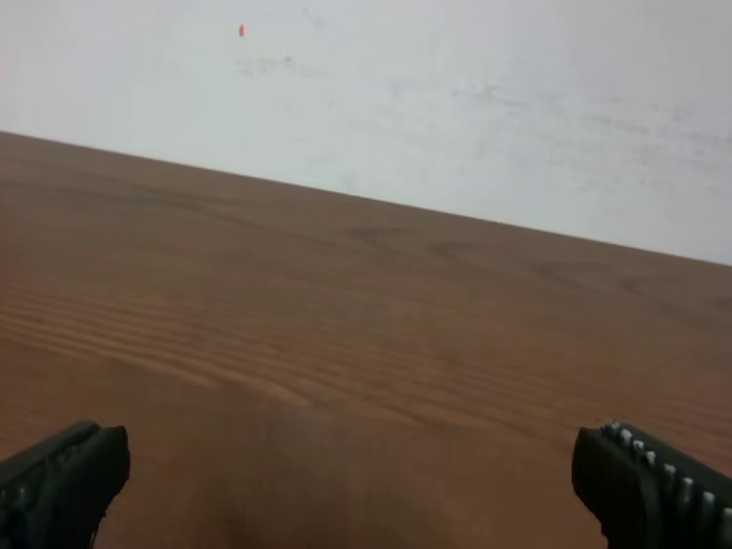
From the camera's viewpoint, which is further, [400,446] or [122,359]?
[122,359]

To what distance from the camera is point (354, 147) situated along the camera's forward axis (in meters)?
0.588

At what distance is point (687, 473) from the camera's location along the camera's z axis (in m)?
0.072

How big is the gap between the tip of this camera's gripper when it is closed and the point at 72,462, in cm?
4.8

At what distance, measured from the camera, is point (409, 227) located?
566 millimetres

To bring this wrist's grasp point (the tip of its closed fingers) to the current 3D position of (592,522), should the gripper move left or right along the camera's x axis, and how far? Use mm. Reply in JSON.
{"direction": "right", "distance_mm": 131}

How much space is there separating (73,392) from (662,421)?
0.402 m

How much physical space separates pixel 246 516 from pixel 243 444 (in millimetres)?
45

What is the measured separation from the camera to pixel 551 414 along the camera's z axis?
0.351 meters

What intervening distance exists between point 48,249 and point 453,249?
0.389m

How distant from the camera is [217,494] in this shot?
0.259 m

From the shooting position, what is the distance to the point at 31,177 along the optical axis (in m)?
0.527

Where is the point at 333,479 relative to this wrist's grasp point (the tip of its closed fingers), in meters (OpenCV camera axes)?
(-0.015, 0.082, 0.183)

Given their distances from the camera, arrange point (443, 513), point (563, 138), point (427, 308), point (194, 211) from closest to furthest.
point (443, 513) < point (427, 308) < point (194, 211) < point (563, 138)

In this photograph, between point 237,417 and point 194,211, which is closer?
point 237,417

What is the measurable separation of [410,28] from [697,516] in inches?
21.15

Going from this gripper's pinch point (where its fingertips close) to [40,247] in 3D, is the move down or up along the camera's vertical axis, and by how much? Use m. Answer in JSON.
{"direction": "up", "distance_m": 0.057}

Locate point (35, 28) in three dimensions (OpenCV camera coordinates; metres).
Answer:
(-0.378, -0.282, 0.552)

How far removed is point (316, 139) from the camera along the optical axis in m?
0.587

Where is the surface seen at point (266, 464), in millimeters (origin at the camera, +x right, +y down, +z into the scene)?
(-57, 107, 278)

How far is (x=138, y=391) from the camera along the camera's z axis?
0.308 m

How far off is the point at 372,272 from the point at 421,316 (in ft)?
0.243

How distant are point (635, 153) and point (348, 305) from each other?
1.265 ft

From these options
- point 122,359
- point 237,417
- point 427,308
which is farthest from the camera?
point 427,308

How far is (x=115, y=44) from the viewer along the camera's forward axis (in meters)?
0.553

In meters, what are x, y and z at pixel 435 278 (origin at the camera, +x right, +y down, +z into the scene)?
(0.067, 0.004, 0.484)

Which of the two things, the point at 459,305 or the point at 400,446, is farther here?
the point at 459,305
